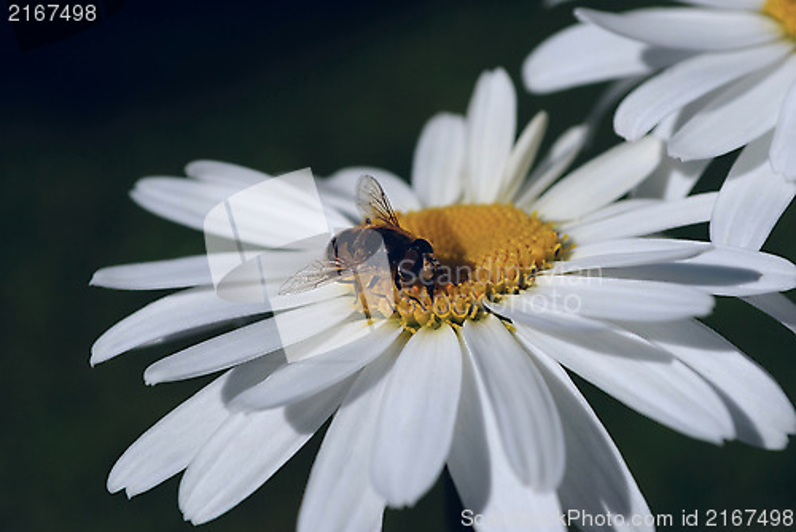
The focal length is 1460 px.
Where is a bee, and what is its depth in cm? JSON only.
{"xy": [371, 250], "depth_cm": 14.5}
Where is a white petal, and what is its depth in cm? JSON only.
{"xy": [639, 378], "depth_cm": 12.7}
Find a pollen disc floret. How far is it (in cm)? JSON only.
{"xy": [475, 258], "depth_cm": 14.8}
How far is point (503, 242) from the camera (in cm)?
14.9
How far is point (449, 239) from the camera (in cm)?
15.2
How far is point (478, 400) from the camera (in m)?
0.129
